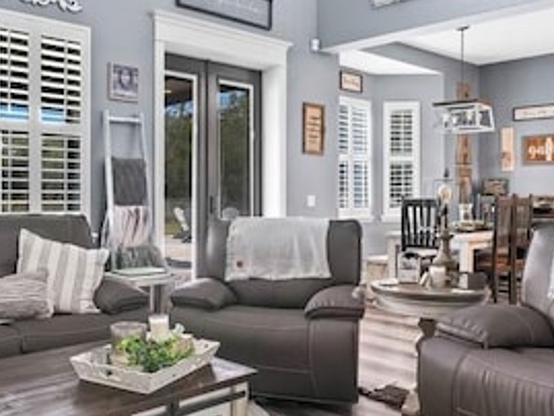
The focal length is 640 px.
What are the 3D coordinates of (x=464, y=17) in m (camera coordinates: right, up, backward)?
(1.42, 1.52, -5.47)

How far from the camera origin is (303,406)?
3.45 metres

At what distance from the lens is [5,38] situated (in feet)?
12.9

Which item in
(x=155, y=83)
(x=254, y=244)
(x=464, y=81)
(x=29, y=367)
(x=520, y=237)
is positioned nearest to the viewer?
(x=29, y=367)

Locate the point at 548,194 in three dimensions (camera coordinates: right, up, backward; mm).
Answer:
(3511, 179, -9438)

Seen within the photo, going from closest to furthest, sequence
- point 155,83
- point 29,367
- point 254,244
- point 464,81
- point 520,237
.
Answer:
point 29,367, point 254,244, point 155,83, point 520,237, point 464,81

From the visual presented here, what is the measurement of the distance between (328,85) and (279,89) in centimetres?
71

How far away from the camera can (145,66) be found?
483cm

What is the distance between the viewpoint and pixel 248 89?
5989 mm

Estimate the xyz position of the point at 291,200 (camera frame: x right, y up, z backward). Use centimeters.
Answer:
(9, 7, -616)

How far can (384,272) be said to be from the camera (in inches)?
320

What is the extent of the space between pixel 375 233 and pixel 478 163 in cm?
214

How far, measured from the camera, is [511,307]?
3.17m

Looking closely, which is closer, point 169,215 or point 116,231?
point 116,231

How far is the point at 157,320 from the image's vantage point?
2238 millimetres

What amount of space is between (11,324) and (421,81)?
7.27 meters

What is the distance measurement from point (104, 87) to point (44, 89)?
1.70ft

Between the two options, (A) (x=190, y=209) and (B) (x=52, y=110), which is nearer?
(B) (x=52, y=110)

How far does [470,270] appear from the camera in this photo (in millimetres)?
5650

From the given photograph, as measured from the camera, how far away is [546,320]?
3216 millimetres

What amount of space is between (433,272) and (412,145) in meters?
5.85

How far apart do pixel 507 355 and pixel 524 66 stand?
7.69 m
